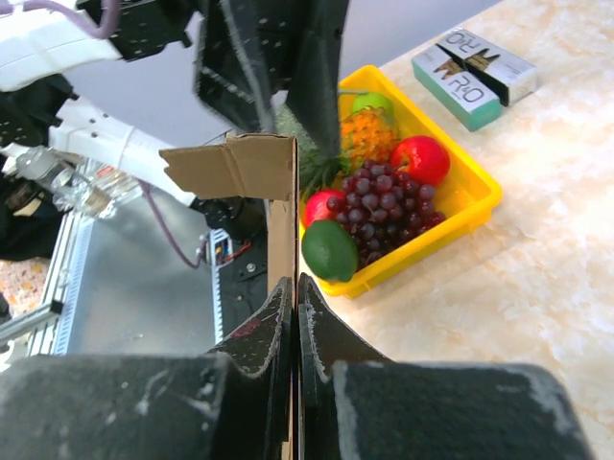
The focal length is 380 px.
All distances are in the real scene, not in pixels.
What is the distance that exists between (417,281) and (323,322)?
419mm

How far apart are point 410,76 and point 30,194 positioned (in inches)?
64.79

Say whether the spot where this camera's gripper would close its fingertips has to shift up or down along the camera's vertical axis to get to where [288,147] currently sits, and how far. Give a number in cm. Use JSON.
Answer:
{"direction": "up", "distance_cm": 5.6}

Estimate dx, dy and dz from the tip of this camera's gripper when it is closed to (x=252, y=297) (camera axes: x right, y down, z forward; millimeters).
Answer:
(-80, 79, 433)

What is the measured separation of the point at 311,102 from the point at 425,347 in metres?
0.324

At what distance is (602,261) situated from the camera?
1.342ft

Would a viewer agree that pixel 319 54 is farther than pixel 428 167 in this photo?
No

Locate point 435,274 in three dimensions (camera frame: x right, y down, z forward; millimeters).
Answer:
(165, 53, 485)

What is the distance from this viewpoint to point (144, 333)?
650 millimetres

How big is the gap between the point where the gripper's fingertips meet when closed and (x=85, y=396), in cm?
11.9

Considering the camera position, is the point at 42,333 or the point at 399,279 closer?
the point at 399,279

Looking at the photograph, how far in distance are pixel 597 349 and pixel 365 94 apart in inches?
18.43

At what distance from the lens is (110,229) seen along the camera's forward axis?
866 millimetres

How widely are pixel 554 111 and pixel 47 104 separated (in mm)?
670

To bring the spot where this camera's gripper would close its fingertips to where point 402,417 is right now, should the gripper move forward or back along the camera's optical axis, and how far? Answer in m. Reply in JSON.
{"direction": "back", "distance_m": 0.118}

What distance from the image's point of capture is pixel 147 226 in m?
0.808

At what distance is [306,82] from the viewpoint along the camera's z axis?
0.854ft

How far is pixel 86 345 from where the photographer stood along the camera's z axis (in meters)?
0.698

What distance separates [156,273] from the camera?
716 mm

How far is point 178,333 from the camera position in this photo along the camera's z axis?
0.615m

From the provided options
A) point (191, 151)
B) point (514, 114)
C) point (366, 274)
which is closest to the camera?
point (191, 151)

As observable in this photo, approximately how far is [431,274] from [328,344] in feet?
1.423

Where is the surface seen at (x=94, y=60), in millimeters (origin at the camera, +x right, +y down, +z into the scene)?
(-205, -166, 358)

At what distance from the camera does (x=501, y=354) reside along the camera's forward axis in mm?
407

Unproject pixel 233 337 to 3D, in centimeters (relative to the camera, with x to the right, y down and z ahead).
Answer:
(-1.7, 2.4, 8.7)

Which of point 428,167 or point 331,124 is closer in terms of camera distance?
point 331,124

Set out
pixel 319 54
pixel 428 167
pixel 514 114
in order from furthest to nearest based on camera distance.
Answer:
1. pixel 514 114
2. pixel 428 167
3. pixel 319 54
